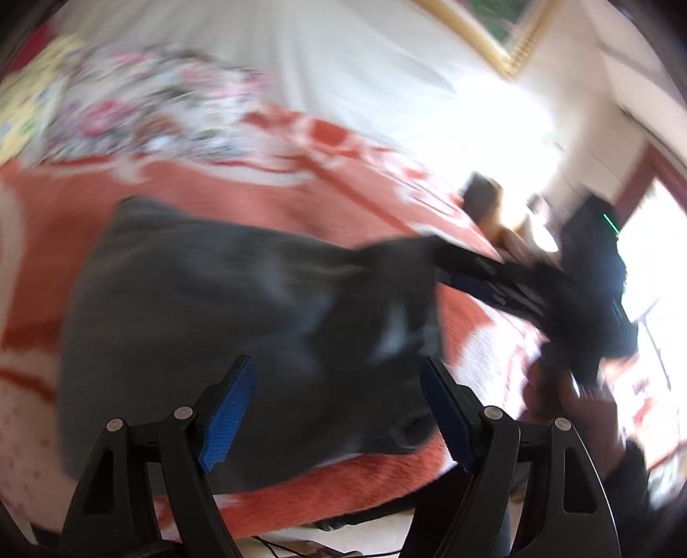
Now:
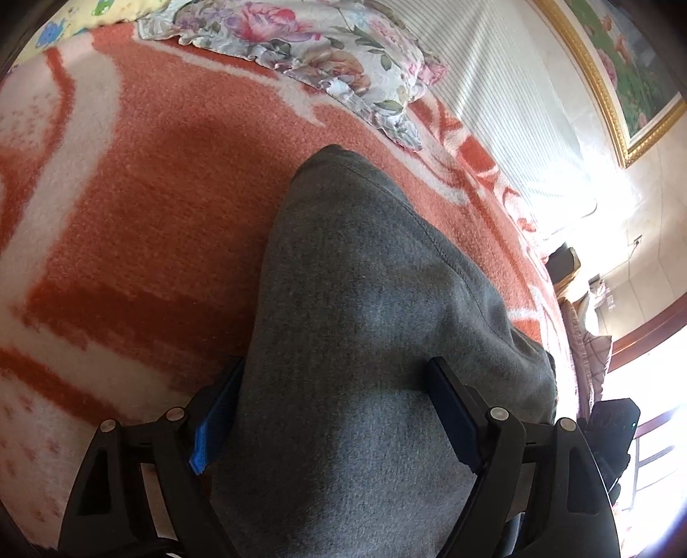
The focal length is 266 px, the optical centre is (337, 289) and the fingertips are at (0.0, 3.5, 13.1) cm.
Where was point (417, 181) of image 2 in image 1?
[237, 185]
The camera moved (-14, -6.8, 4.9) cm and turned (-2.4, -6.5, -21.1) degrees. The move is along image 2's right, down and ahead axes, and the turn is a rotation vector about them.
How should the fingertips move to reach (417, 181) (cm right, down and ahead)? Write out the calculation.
Same point in image 1: (237, 185)
Lens distortion: too large to triangulate
Depth ≈ 30.0 cm
Right of the camera ≈ 9.9 cm
Down from the camera ≈ -13.5 cm
From the fingertips = (right, down, depth) − fingertips = (9.9, -13.5, 30.0) − (0.0, 3.5, 13.1) = (9.9, -17.0, 16.9) cm
Is that point where the fingertips would close? no
